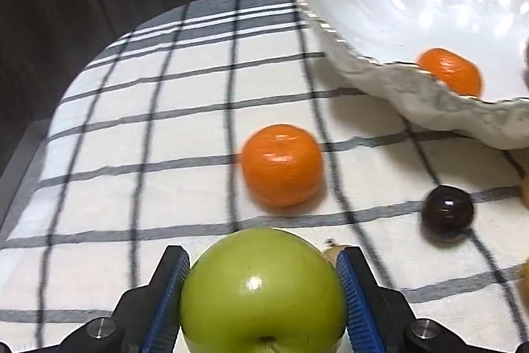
[request] Do you know how wide the tangerine @ (x=282, y=157) is? Tell me briefly.
[reply] Around 1.7 inches across.
[request] The green apple @ (x=261, y=302) to the white scalloped bowl @ (x=377, y=9), how far? Answer in a sentence.
[reply] My estimate is 12.3 inches.
[request] Out of the green apple and the tangerine @ (x=282, y=157), which one is the farther away? Tell me briefly.
[reply] the tangerine
[request] Guess how far the white scalloped bowl is from the lens. Tell me briefly.
[reply] Depth: 12.9 inches.
